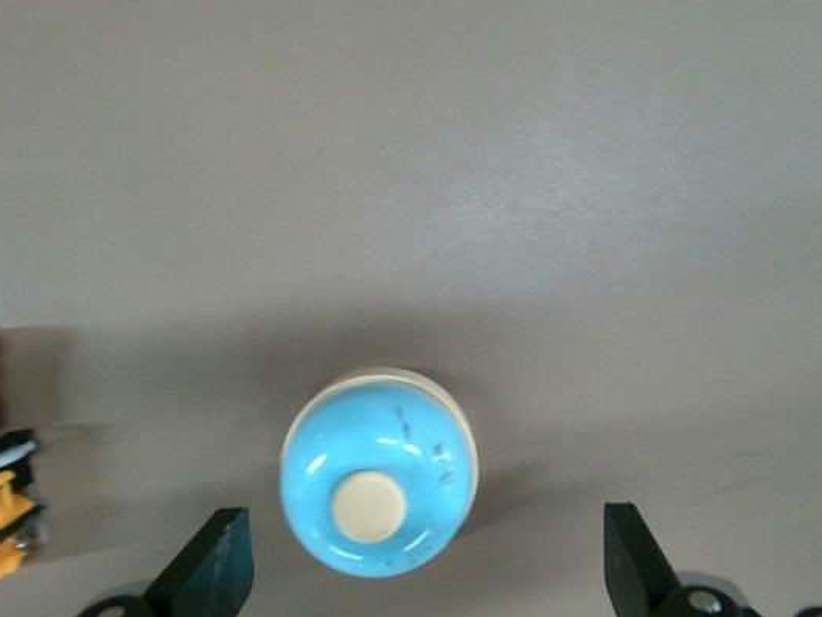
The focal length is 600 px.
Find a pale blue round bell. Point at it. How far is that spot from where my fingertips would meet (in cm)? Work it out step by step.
Where the fingertips would meet: pixel (427, 516), depth: about 16.4 cm
Pale blue round bell: pixel (378, 459), depth: about 16.9 cm
Ahead = object depth - fingertip depth = 16.9 - 16.4 = 0.5 cm
Right of the fingertips: about -1.4 cm
Down from the fingertips: about -1.4 cm
Total distance = sqrt(ahead^2 + right^2 + down^2) = sqrt(0.5^2 + (-1.4)^2 + (-1.4)^2) = 2.0 cm
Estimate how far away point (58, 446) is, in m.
0.199
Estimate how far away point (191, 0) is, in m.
0.192
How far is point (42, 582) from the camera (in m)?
0.200
